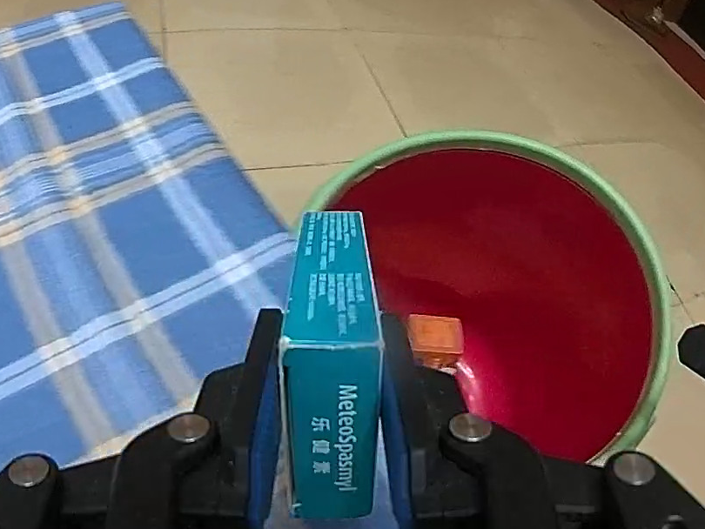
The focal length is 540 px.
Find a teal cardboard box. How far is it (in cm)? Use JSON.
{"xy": [332, 334], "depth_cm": 9.8}
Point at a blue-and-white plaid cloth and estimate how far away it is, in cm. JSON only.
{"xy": [31, 173], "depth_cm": 24.1}
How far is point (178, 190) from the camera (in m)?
0.256
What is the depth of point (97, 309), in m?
0.205
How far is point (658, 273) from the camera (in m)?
0.299
